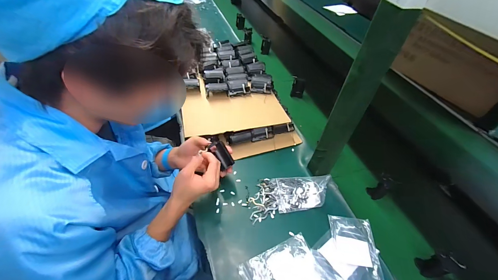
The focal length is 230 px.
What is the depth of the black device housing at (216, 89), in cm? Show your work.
Edges: (205, 91), (227, 86)
Actual size ≈ 7.3 cm
Size in pixels = √((227 − 205)² + (91 − 86)²) = 23 px
Depth = focal length × actual size ÷ size in pixels = 230 × 7.3 ÷ 23 = 73.0 cm
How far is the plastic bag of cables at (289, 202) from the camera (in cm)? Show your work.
Edges: (247, 200), (330, 179)
Actual size ≈ 20.9 cm
Size in pixels = √((330 − 247)² + (200 − 179)²) = 86 px
Depth = focal length × actual size ÷ size in pixels = 230 × 20.9 ÷ 86 = 55.9 cm
